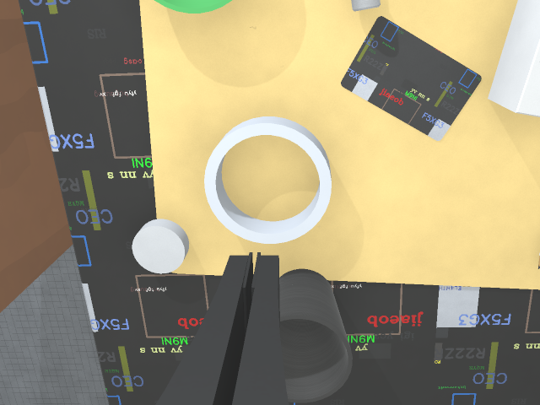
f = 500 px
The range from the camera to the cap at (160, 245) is 40 centimeters.
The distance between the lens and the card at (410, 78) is 35 centimeters.
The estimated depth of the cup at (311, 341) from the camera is 40 centimeters.
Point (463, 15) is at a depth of 33 centimeters.
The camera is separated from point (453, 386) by 44 centimeters.
